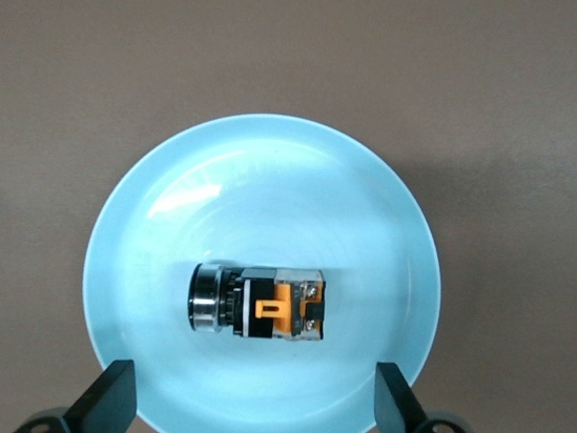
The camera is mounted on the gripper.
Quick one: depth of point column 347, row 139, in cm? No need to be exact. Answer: The depth is 21 cm.
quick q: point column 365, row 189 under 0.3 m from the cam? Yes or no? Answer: Yes
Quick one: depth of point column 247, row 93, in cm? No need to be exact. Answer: The depth is 22 cm.
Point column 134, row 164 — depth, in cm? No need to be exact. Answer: 22 cm from the camera.
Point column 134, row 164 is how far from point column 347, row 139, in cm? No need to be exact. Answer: Approximately 12 cm.
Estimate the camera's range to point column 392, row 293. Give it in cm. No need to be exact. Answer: I'd estimate 22 cm.
